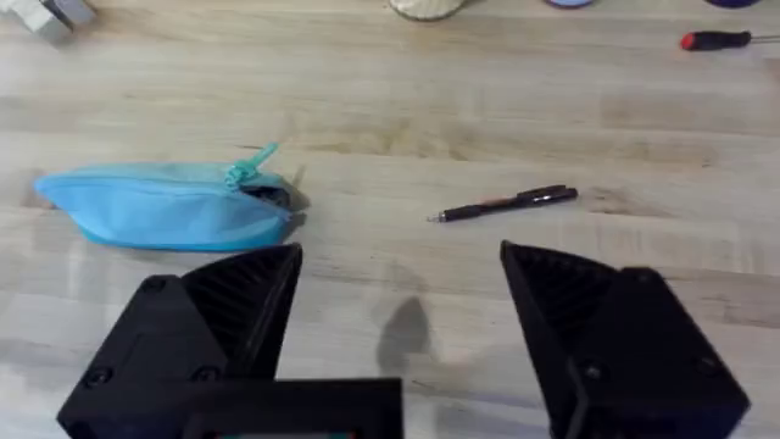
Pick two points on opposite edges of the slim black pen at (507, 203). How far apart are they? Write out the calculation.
Real size ≈ 14.3 cm
Opposite edges: (429, 219), (577, 189)
Apparent size = sqrt((577 - 429)^2 + (219 - 189)^2) = 151 px
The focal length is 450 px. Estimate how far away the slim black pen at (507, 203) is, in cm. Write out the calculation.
Distance from the camera = focal length * real size / apparent size = 450 * 14.3 / 151 = 42.6 cm
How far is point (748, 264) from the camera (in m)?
0.39
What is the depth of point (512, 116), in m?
0.46
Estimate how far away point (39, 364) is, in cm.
43.7
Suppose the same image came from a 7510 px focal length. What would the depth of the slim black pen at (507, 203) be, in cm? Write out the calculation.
Distance from the camera = focal length * real size / apparent size = 7510 * 14.3 / 151 = 711.2 cm
